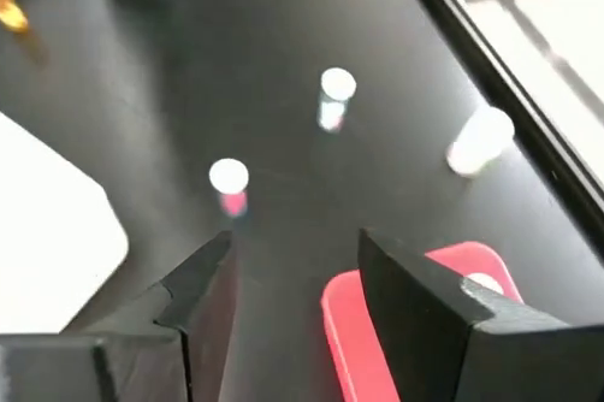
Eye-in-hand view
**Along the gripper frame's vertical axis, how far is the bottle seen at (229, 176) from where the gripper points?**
down 4.7 cm

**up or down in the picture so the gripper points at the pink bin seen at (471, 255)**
down

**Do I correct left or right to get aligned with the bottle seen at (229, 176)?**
left

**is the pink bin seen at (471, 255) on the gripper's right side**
yes

